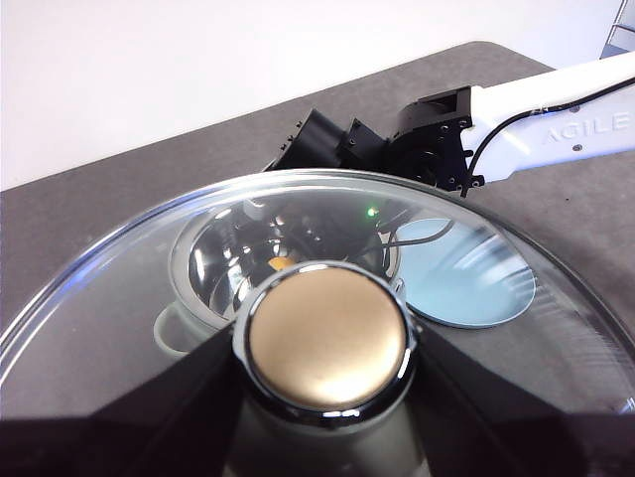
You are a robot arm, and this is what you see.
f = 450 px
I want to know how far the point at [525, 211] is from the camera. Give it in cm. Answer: 68.4 cm
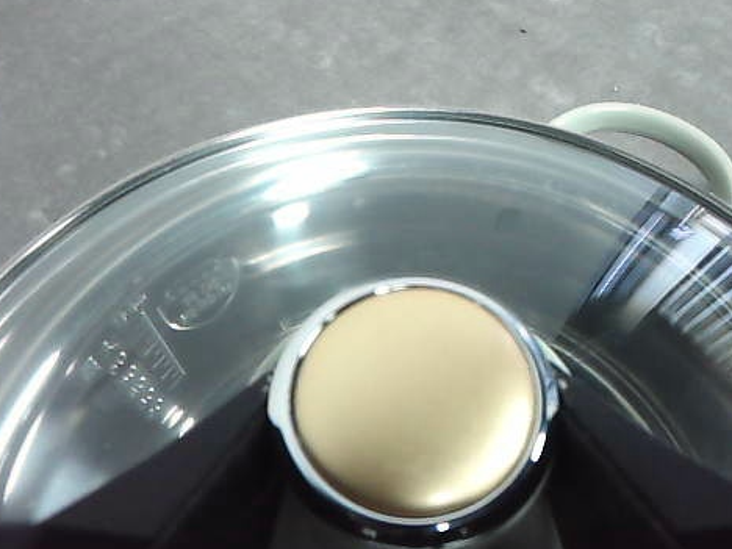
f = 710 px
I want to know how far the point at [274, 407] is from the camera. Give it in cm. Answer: 10.9 cm
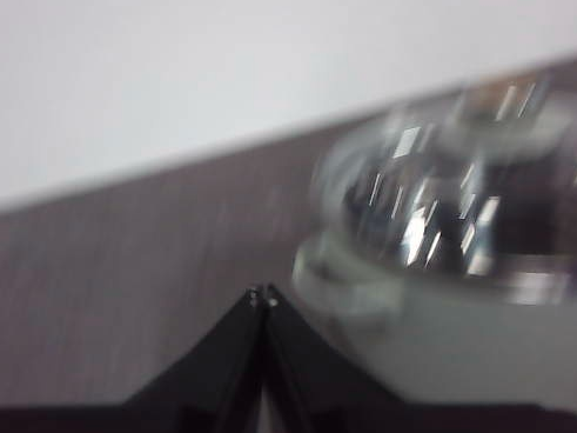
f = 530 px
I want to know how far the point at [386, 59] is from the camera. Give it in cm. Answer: 81.2 cm
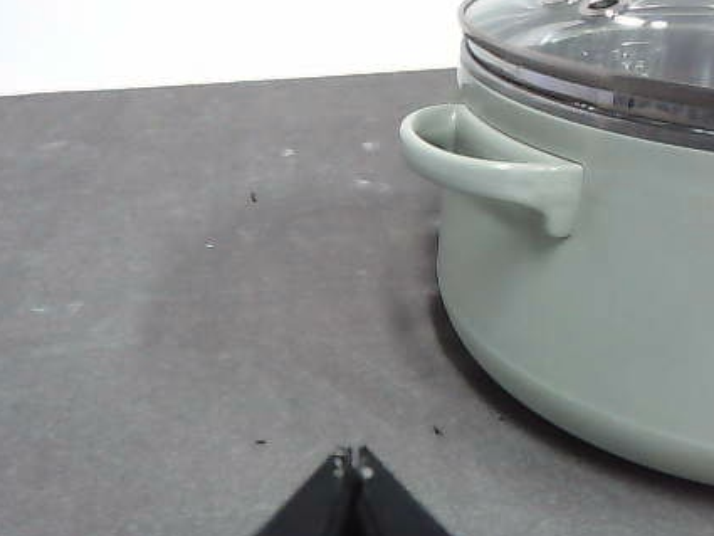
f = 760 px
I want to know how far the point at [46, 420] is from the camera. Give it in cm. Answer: 30.9 cm
